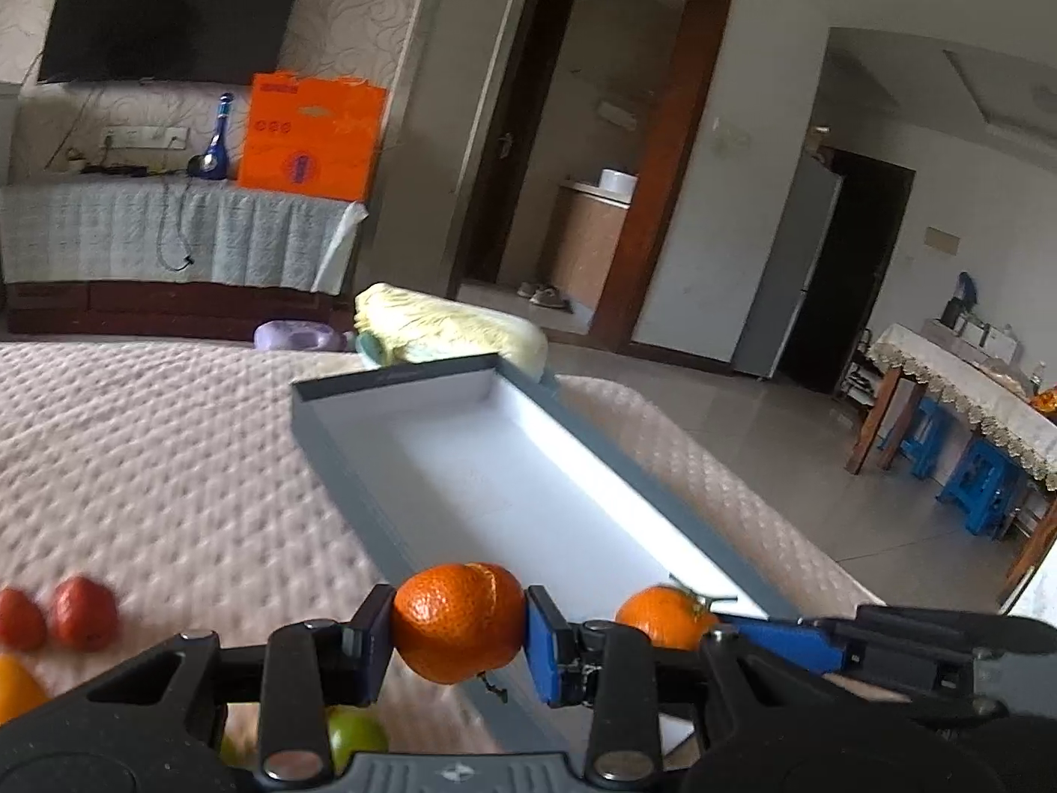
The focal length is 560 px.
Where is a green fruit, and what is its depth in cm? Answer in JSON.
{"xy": [353, 737], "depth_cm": 19.4}
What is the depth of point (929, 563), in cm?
175.2
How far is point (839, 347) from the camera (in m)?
3.468
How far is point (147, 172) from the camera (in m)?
1.571
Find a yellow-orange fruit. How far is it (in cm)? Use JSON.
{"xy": [9, 692], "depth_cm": 14.9}
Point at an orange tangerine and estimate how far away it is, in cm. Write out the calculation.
Position in the image: (460, 624)
Endpoints: (458, 564), (458, 683)
Size in pixels = 683 − 564 = 119 px
Physical size ≈ 2.9 cm
Depth = focal length × physical size / size in pixels = 560 × 2.9 / 119 = 13.6 cm
